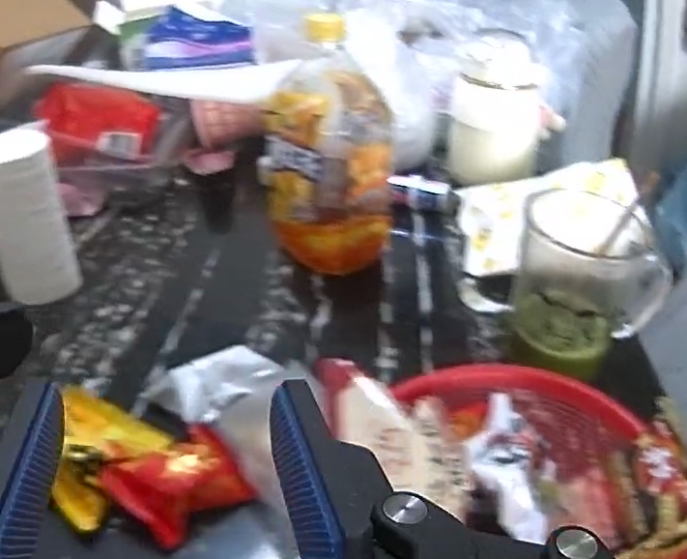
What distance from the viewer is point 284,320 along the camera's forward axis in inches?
17.13

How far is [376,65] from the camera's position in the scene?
1.854 ft

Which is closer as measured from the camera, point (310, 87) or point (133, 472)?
point (133, 472)

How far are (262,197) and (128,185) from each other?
5.47 inches

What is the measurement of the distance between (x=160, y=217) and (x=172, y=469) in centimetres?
34.1

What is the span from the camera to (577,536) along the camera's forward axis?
0.081 m

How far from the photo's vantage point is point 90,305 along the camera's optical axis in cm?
43.8

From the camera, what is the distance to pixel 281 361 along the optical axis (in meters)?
0.399

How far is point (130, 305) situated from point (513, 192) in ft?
1.130

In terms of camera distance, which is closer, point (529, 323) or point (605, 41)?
point (529, 323)

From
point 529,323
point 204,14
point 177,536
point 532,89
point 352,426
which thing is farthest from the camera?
point 204,14

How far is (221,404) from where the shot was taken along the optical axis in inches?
13.11

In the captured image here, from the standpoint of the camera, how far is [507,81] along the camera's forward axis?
545mm

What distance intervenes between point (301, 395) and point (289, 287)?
35.5 cm

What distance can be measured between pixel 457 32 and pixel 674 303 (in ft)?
1.588

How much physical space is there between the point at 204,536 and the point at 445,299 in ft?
0.858

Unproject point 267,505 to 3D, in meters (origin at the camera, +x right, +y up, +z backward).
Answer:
(-0.035, -0.120, -0.301)

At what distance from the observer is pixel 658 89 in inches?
70.02

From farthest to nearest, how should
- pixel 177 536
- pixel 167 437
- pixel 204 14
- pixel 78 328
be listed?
1. pixel 204 14
2. pixel 78 328
3. pixel 167 437
4. pixel 177 536

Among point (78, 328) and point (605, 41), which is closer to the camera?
point (78, 328)

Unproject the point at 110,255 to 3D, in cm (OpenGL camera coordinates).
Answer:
(-20.5, 2.0, -49.8)

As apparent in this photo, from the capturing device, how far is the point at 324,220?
1.484ft

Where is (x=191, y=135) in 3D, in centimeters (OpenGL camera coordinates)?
(-17.2, 16.7, -65.8)
